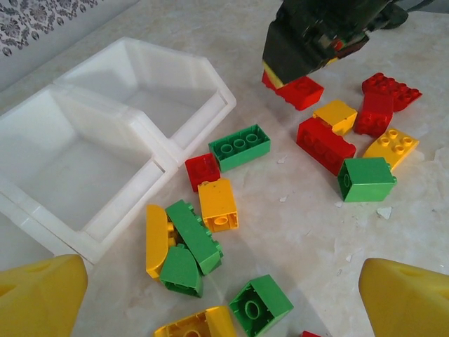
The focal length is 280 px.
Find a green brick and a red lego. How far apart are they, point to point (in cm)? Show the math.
Green brick: at (367, 180), depth ≈ 25.3 cm
Red lego: at (317, 140), depth ≈ 29.6 cm
Gap across the image ≈ 5.2 cm
Depth gap = 29.6 - 25.3 = 4.3 cm
Straight-line distance = √(gap across the image² + depth gap²) = √(5.2² + 4.3²) = 6.7 cm
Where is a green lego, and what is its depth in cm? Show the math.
Location: (261, 305)
Edge pixels: (238, 320), (280, 289)
Apparent size = √((280 - 238)² + (320 - 289)²) = 52 px
Real size ≈ 4.0 cm
Distance = focal length · real size / apparent size = 280 · 4.0 / 52 = 21.5 cm
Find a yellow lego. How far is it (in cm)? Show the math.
Location: (219, 210)
Edge pixels: (214, 182), (222, 230)
Apparent size = √((222 - 214)² + (230 - 182)²) = 49 px
Real size ≈ 4.8 cm
Distance = focal length · real size / apparent size = 280 · 4.8 / 49 = 27.4 cm
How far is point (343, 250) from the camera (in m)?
0.248
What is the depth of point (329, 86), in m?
0.394
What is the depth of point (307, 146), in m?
0.316
